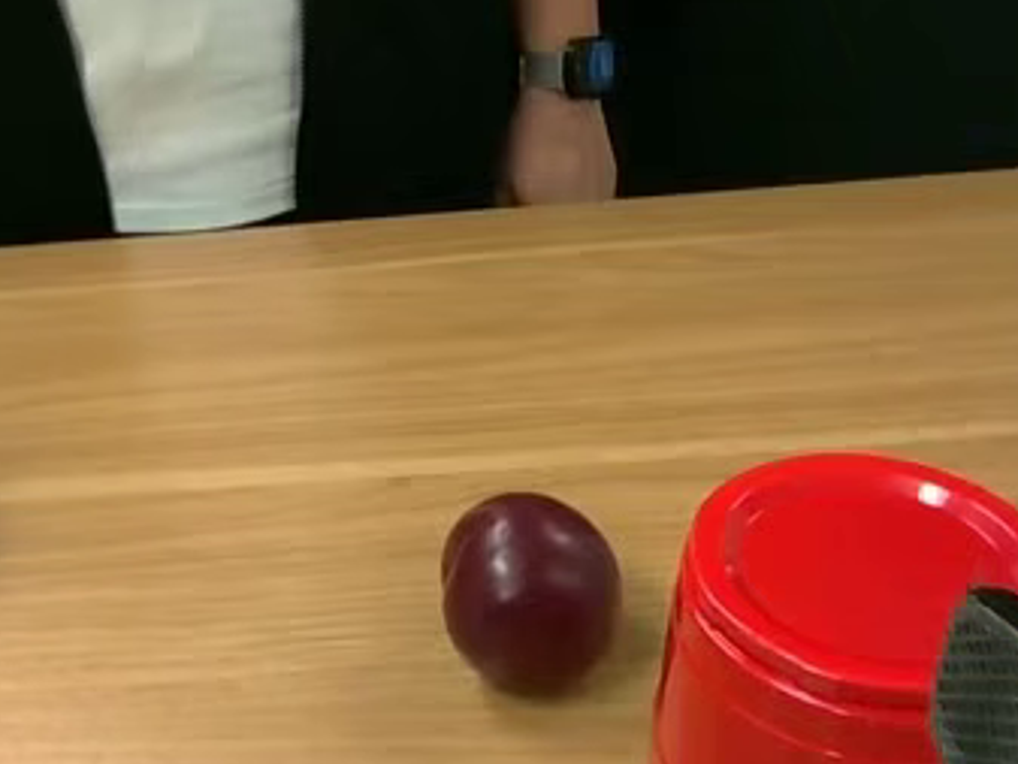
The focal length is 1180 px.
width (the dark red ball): 1.9 inches
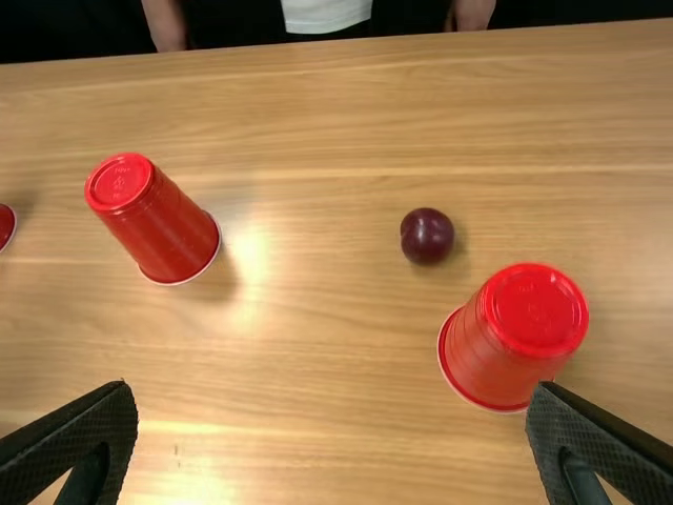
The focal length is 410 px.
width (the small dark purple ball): 1.9 inches
